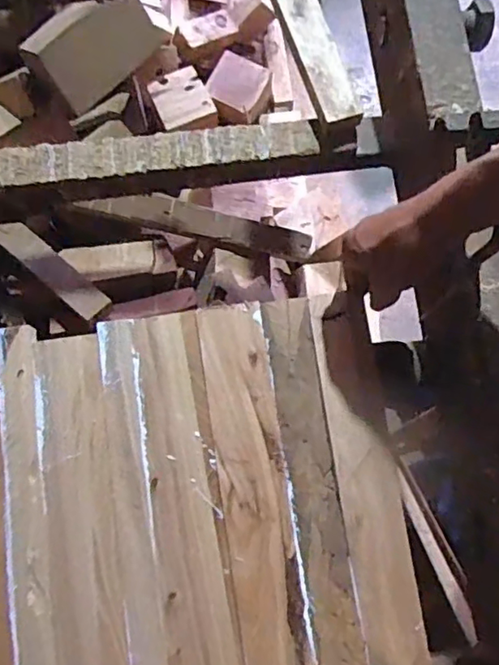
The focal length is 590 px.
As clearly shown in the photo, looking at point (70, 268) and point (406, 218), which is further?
point (70, 268)

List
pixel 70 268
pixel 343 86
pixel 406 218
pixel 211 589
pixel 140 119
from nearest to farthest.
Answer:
pixel 406 218 → pixel 211 589 → pixel 343 86 → pixel 70 268 → pixel 140 119

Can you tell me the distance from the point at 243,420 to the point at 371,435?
117 mm

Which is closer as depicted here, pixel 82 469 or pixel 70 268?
pixel 82 469

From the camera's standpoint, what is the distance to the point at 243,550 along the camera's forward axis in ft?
1.669

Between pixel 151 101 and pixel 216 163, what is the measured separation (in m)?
0.714

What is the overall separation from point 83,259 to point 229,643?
2.355ft

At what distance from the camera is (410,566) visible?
1.654 ft

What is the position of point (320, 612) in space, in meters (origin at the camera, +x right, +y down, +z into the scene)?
(0.061, 0.239, 0.494)

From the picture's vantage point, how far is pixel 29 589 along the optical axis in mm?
500

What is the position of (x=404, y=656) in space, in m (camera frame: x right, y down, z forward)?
(0.131, 0.274, 0.488)

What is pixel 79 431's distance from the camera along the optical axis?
0.534m

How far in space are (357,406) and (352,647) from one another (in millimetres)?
205

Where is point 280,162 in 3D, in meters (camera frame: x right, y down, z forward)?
(0.033, -0.181, 0.637)

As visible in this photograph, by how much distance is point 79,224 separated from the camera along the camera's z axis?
3.522 feet

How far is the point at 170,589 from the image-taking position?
0.504 meters

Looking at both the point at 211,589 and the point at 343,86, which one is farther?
the point at 343,86

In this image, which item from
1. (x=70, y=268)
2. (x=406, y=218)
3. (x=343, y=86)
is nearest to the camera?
(x=406, y=218)

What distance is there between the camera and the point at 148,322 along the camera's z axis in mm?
561

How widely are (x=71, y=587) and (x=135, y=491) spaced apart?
0.096 metres

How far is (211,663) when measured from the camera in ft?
1.598

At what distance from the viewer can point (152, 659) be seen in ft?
1.601

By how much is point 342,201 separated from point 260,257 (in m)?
0.239
